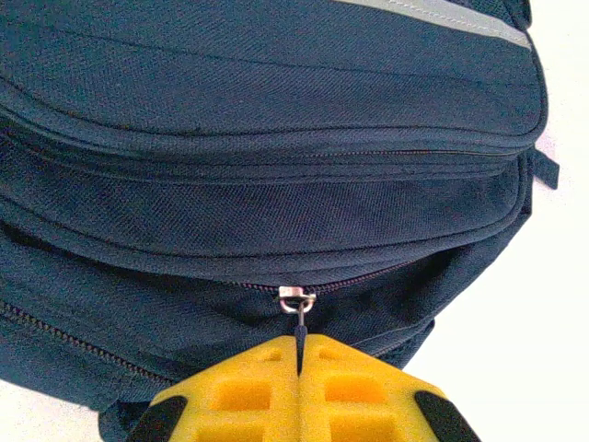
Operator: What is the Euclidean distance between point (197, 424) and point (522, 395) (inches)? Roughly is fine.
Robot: About 12 in.
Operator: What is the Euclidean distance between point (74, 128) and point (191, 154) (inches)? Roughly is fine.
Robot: About 1 in.
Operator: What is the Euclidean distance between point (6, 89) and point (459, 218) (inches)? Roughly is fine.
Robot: About 6 in.
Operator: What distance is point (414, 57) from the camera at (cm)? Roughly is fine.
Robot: Point (414, 57) sits about 13 cm away.
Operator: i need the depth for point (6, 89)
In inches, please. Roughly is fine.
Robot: I'd say 3 in.
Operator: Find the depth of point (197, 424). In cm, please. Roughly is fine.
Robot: Maybe 6 cm.
